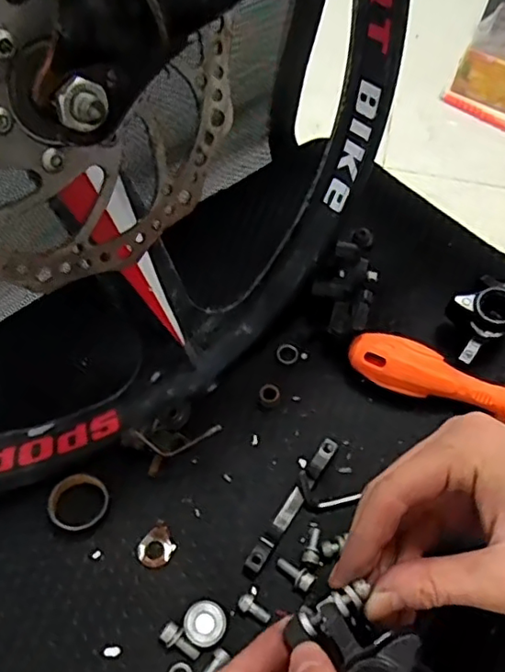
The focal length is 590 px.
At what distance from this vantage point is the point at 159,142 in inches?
9.93

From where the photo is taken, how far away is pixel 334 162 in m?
0.36

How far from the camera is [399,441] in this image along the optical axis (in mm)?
359

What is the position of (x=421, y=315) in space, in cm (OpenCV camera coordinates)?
(11.6, -1.4, 40.4)

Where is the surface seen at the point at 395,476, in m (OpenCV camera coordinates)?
(0.060, 0.059, 0.248)

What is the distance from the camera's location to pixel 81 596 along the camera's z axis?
306 millimetres

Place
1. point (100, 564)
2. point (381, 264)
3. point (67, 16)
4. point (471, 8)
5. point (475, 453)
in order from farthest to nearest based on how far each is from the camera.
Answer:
point (471, 8)
point (381, 264)
point (100, 564)
point (475, 453)
point (67, 16)

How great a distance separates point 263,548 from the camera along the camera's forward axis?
1.040ft

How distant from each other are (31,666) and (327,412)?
0.691 feet

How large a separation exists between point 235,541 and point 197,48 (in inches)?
9.67

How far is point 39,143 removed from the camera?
0.22 m

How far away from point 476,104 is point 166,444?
1.12 metres

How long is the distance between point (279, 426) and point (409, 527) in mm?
113

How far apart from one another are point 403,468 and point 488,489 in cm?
3.4

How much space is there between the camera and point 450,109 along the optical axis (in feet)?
3.91

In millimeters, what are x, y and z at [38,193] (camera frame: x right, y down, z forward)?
(-84, -56, 232)

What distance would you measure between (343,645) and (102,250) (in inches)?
7.66

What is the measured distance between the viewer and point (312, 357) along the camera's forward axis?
0.39 metres

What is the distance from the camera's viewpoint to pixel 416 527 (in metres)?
0.27

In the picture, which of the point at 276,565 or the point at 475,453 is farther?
the point at 276,565

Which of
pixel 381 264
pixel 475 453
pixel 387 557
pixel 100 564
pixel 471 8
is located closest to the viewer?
pixel 475 453

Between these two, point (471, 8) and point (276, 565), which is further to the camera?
point (471, 8)

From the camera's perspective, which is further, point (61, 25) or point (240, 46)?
point (240, 46)
